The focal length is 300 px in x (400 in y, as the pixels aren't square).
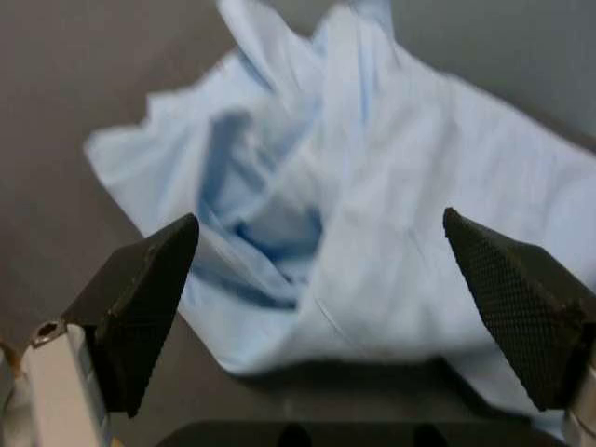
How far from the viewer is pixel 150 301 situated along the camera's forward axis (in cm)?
8.5

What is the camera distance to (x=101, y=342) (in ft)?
0.22

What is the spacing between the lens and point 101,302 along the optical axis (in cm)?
7.5

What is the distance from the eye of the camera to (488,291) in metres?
0.10

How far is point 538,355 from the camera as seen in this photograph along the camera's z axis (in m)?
0.08

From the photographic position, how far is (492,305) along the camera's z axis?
0.319 ft

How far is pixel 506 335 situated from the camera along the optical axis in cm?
9.1

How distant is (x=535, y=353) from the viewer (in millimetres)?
80
